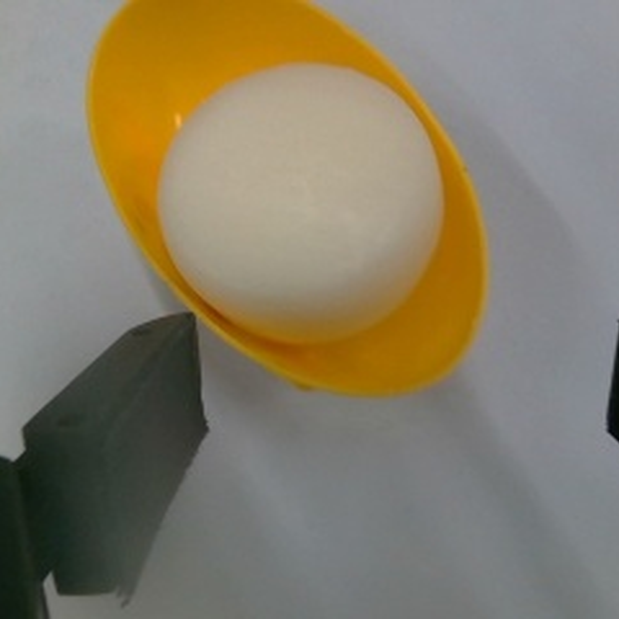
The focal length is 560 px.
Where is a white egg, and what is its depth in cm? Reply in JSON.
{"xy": [300, 199], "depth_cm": 12.0}
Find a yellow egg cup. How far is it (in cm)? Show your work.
Location: (179, 45)
Edges: (178, 297), (399, 76)
Size in the image = sqrt((399 - 178)^2 + (297 - 76)^2) = 313 px
Physical size ≈ 7.9 cm
Distance = focal length * physical size / size in the image = 560 * 7.9 / 313 = 14.1 cm
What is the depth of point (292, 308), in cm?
12.7
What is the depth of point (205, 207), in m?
0.12
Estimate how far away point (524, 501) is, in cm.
16.4
